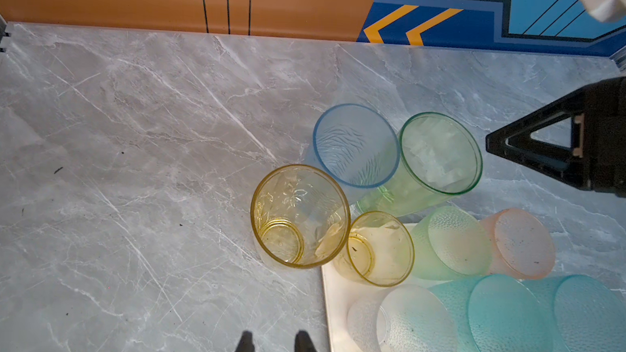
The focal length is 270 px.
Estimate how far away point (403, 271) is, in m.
0.282
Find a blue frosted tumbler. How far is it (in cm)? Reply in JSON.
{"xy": [504, 336], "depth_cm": 23.2}
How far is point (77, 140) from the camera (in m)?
0.370
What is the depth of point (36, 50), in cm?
40.8
